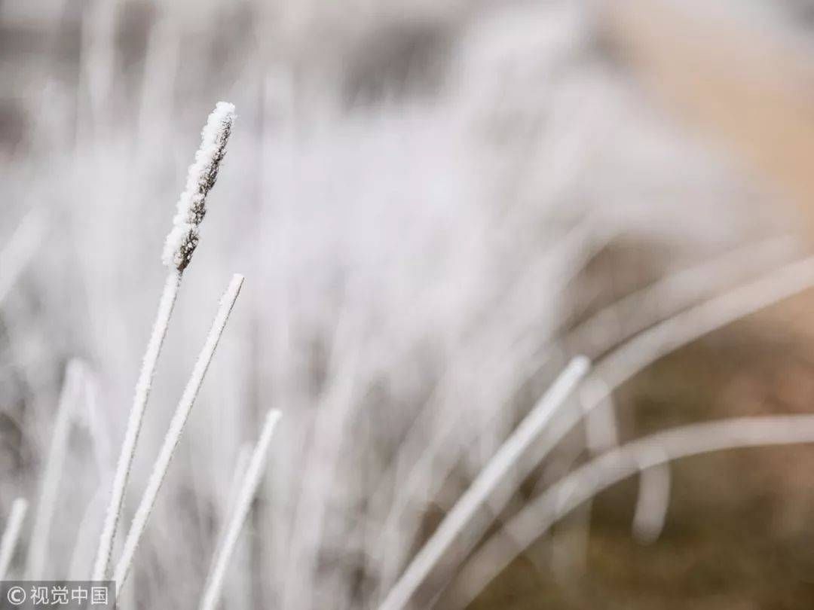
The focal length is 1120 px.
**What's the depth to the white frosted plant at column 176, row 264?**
13.1 inches

